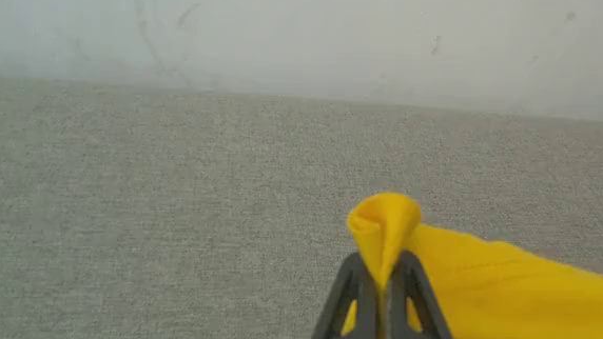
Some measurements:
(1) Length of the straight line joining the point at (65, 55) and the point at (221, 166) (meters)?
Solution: Approx. 0.274 meters
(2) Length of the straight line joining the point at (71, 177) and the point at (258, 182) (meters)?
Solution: Approx. 0.100 meters
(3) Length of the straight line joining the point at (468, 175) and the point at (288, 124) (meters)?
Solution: Approx. 0.128 meters
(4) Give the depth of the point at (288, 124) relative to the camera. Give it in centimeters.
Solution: Approx. 37.0 centimeters
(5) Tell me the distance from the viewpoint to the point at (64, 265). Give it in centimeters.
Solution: Approx. 26.2 centimeters
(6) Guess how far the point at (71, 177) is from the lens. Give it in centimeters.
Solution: Approx. 31.2 centimeters
